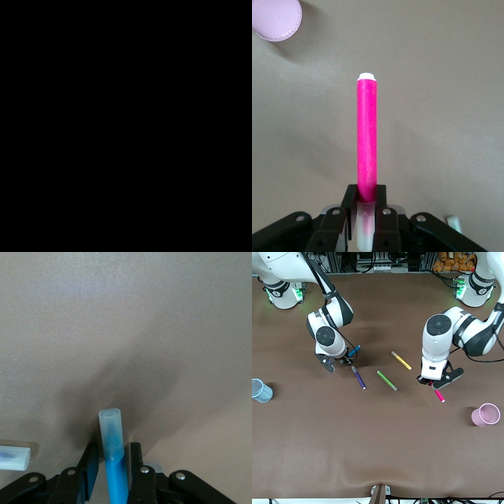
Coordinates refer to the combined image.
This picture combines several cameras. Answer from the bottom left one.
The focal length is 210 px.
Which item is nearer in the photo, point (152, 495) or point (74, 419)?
point (152, 495)

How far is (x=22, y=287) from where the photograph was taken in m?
0.118

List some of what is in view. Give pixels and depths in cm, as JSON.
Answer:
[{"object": "marker", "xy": [112, 458], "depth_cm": 14.1}]

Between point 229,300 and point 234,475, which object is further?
point 234,475

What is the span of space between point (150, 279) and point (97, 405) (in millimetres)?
88

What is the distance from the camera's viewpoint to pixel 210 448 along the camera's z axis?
16.8 centimetres

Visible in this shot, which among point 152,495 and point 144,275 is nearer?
point 152,495

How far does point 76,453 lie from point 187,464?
9.1 cm

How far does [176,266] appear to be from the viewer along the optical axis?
0.413 ft

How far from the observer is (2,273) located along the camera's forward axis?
0.377 feet

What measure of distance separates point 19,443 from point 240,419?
0.549ft

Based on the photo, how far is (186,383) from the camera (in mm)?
149

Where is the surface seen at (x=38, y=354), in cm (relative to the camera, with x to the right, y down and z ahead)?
(-5.5, -1.5, 12.9)

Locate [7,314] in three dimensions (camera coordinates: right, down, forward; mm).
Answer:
(-70, -37, 121)

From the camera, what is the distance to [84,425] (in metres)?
0.147

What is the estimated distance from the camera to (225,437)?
16.7 centimetres

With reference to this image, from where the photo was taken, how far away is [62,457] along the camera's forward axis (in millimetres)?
152

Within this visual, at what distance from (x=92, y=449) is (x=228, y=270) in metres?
0.150
